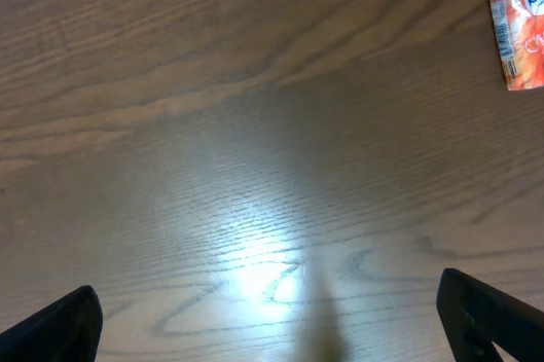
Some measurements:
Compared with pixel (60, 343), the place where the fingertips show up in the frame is higher.
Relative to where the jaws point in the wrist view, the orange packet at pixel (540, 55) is 56 mm up.
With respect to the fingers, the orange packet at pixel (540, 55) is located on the right.
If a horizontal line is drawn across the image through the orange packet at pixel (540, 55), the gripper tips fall below it.
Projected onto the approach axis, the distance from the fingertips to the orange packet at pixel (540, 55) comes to 196 mm.
